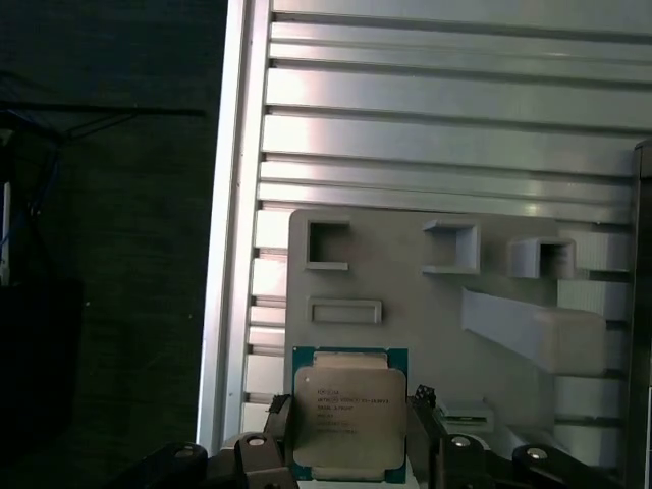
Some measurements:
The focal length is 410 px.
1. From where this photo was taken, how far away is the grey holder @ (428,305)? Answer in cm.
32 cm
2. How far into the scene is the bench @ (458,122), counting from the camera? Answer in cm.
33 cm
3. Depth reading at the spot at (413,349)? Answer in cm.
32 cm
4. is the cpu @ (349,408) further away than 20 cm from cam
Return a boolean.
False
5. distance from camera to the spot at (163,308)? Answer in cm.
116 cm
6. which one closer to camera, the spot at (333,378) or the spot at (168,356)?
The spot at (333,378)
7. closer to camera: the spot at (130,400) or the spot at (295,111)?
The spot at (295,111)
